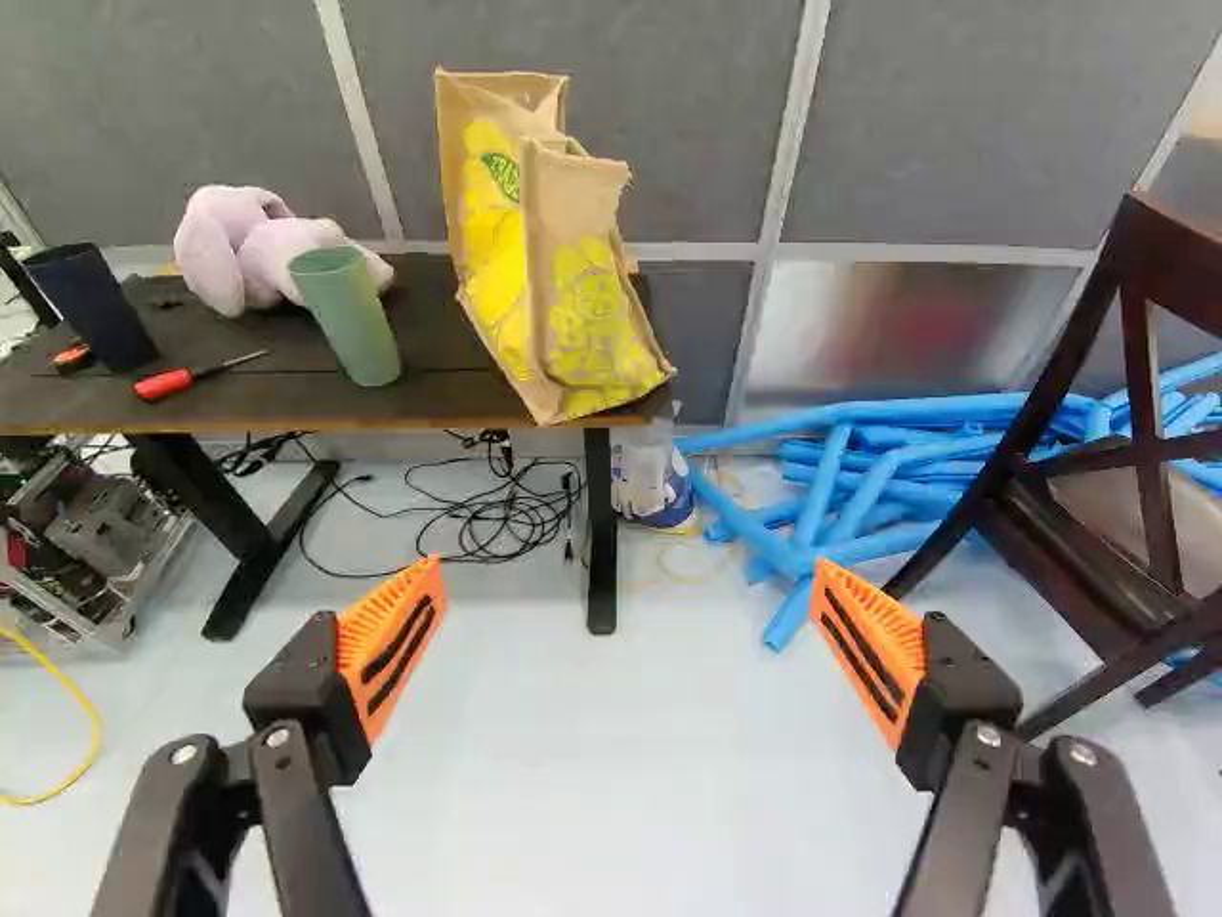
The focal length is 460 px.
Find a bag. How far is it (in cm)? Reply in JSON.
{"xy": [583, 308], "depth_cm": 48.1}
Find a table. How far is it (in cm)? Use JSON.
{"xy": [270, 400], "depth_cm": 62.5}
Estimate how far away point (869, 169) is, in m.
0.98
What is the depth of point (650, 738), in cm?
90.8
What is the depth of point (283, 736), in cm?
10.3
